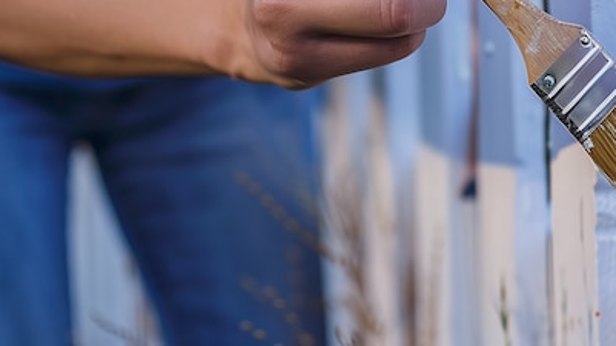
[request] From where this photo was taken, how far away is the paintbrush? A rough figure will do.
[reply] 0.75 m.
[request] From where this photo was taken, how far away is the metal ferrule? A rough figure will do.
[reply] 0.75 m.
